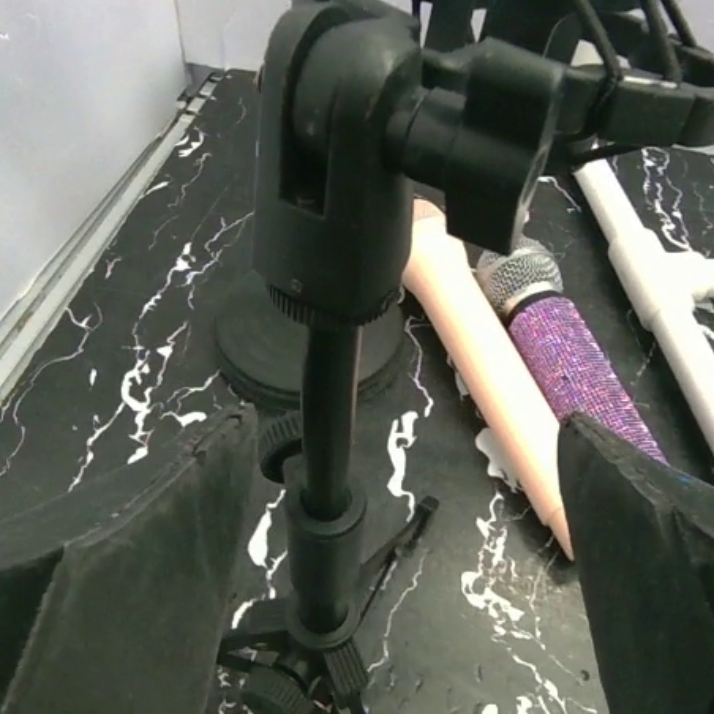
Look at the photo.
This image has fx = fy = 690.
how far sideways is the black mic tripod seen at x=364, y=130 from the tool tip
Left 0.6 cm
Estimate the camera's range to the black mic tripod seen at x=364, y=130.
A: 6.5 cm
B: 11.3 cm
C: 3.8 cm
B
